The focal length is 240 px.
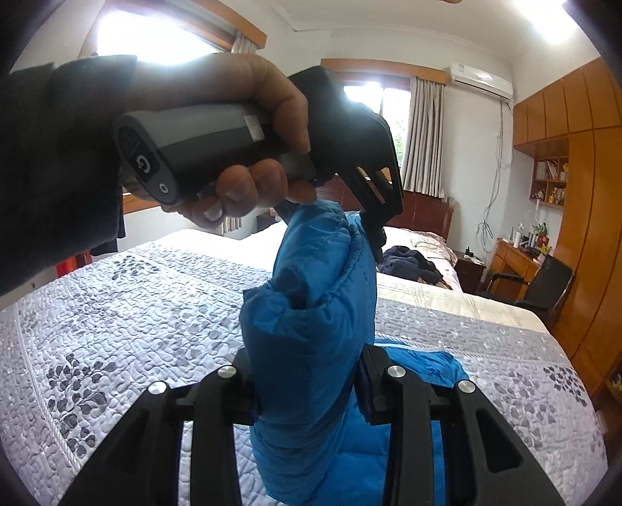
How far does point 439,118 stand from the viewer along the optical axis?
213.8 centimetres

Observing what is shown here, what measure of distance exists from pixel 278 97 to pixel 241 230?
2.62m

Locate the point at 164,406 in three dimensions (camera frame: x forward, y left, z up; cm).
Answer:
(5.6, 4.7, -4.5)

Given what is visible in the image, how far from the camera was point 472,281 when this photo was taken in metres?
2.29

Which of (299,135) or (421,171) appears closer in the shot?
(299,135)

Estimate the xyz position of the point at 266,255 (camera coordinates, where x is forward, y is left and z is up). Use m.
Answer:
(0.796, 0.150, 0.034)

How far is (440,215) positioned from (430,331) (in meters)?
2.51

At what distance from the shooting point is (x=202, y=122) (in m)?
0.09

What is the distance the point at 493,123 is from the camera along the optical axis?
194.4cm

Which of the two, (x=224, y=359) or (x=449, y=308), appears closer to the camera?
(x=224, y=359)

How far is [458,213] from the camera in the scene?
250.7 cm

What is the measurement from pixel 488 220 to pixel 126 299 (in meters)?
3.37

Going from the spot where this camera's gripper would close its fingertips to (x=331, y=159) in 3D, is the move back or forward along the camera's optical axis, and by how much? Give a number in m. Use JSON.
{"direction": "forward", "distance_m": 0.046}

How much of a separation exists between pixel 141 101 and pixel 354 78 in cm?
336.4

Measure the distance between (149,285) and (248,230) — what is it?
2.35 metres

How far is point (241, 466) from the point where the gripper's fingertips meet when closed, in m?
0.21

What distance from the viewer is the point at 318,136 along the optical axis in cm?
15.7

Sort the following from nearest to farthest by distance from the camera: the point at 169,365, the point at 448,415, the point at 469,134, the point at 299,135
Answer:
the point at 448,415 < the point at 299,135 < the point at 169,365 < the point at 469,134

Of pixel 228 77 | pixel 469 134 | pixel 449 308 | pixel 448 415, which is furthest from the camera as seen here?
pixel 469 134

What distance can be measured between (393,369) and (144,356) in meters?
0.40

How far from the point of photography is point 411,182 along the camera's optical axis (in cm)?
251.7

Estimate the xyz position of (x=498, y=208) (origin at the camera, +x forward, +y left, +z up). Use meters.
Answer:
(2.282, -2.376, 0.726)

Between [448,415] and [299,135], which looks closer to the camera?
[448,415]

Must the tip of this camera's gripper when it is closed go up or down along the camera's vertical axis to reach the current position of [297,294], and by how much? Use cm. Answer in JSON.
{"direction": "up", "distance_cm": 2.6}

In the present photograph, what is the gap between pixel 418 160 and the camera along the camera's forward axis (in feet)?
7.88

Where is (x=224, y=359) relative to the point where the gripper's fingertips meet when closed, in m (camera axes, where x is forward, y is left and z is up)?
(0.223, 0.141, -0.116)

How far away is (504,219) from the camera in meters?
2.28
